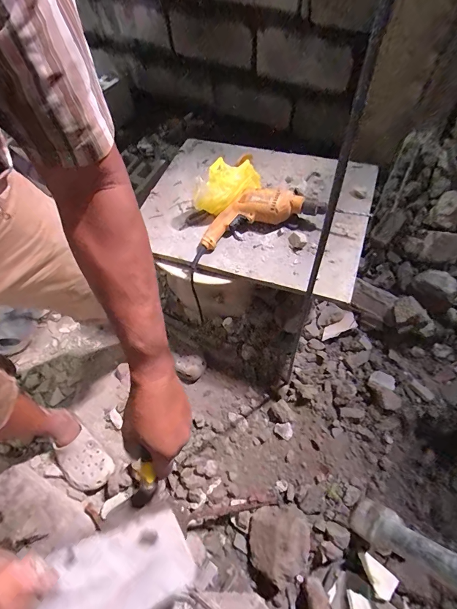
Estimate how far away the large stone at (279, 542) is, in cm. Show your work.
Edges: (280, 506), (280, 590)
True span ≈ 18.5 cm
Span in the image = 590 − 506 = 84 px
Focal length ≈ 320 px
Distance = focal length × true span / span in the image = 320 × 18.5 / 84 = 70.5 cm
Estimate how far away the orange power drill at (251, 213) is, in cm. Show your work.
Edges: (191, 263), (327, 205)
True span ≈ 37.4 cm
Span in the image = √((327 − 191)² + (263 − 205)²) = 148 px
Distance = focal length × true span / span in the image = 320 × 37.4 / 148 = 80.9 cm
